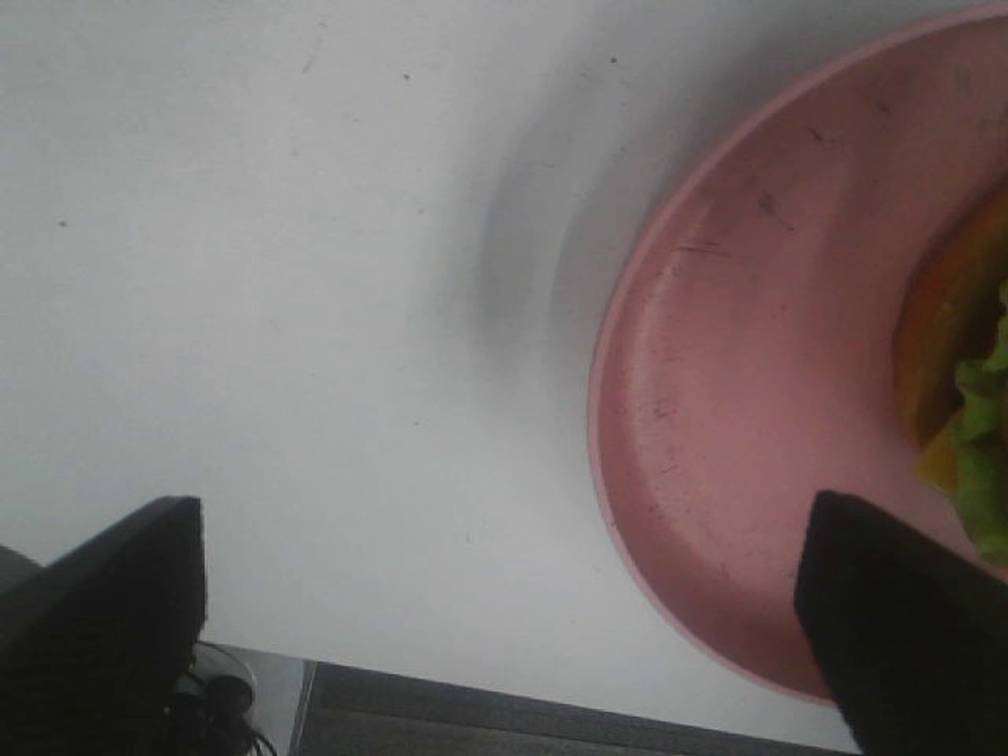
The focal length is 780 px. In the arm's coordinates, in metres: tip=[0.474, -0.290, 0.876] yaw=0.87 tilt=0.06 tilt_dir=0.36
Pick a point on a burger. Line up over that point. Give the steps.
Burger: at (948, 355)
Going straight down, the gripper lands at: (476, 300)
Error right in the image ≈ 0.120 m
Error up in the image ≈ -0.002 m
Image right, in the arm's axes = (cos(yaw), sin(yaw)) = (cos(0.87), sin(0.87)) = (0.645, 0.764)
Image up, in the arm's axes = (-sin(yaw), cos(yaw)) = (-0.764, 0.645)
Move = error right · image right + error up · image up = 0.120 · (0.645, 0.764) + (-0.002) · (-0.764, 0.645) = (0.079, 0.090) m
New position = tip + move = (0.474, -0.290) + (0.079, 0.090) = (0.553, -0.200) m
Distance to move = √(0.079² + 0.090²) = 0.120 m
Lined up to begin with (within 0.02 m)? 0.120 ≥ 0.02, so no
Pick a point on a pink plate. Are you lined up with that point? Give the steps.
Pink plate: at (741, 410)
Going straight down, the gripper lands at: (476, 300)
Error right in the image ≈ 0.083 m
Error up in the image ≈ -0.035 m
Image right, in the arm's axes = (cos(yaw), sin(yaw)) = (cos(0.87), sin(0.87)) = (0.645, 0.764)
Image up, in the arm's axes = (-sin(yaw), cos(yaw)) = (-0.764, 0.645)
Move = error right · image right + error up · image up = 0.083 · (0.645, 0.764) + (-0.035) · (-0.764, 0.645) = (0.080, 0.041) m
New position = tip + move = (0.474, -0.290) + (0.080, 0.041) = (0.554, -0.249) m
Distance to move = √(0.080² + 0.041²) = 0.090 m
Lined up (within 0.02 m)? 0.090 ≥ 0.02, so no
